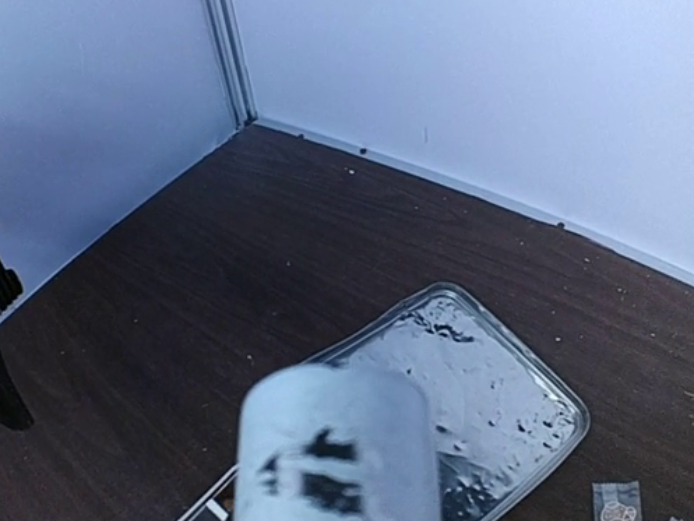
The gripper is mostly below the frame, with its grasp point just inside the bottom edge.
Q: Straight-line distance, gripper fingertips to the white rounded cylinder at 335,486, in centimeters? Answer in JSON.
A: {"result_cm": 2.9}
